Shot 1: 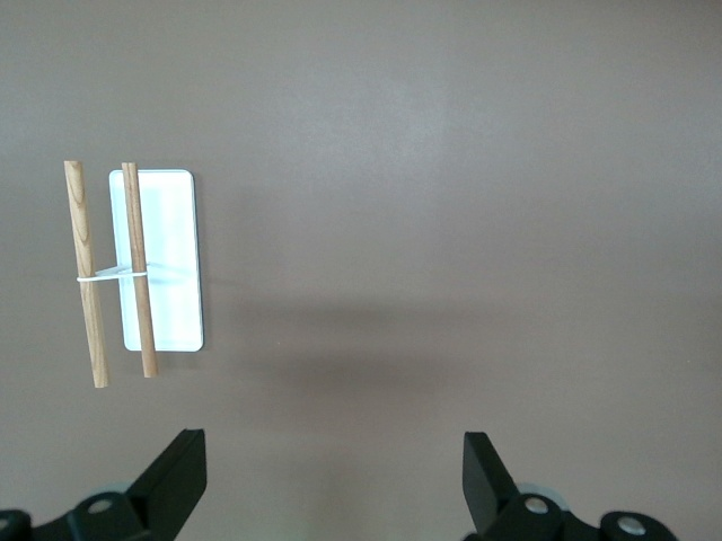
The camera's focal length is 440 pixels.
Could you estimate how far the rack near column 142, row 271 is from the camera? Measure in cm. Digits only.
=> 47.8
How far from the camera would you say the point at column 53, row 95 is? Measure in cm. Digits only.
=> 54.5
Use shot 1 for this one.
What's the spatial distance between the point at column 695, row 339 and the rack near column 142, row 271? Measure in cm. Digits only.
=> 70.0
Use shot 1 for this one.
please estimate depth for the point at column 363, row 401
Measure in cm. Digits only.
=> 60.5
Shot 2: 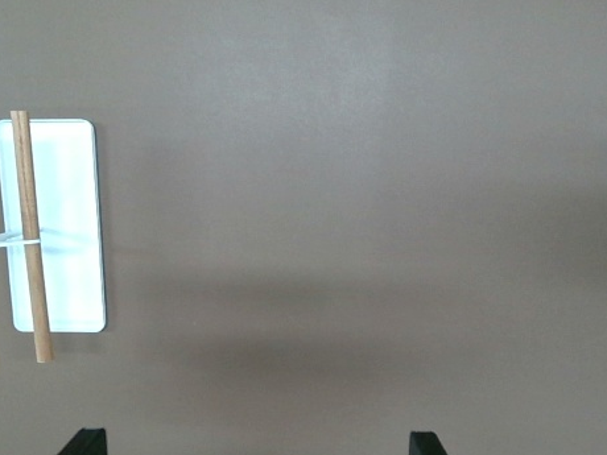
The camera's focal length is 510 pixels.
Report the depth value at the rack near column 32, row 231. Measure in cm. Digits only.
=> 47.1
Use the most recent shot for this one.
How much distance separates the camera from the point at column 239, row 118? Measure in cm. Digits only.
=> 55.4
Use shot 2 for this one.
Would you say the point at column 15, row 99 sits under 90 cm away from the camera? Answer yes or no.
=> yes
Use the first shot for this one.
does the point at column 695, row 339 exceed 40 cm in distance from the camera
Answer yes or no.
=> yes
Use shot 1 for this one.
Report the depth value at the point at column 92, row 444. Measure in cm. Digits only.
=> 62.6
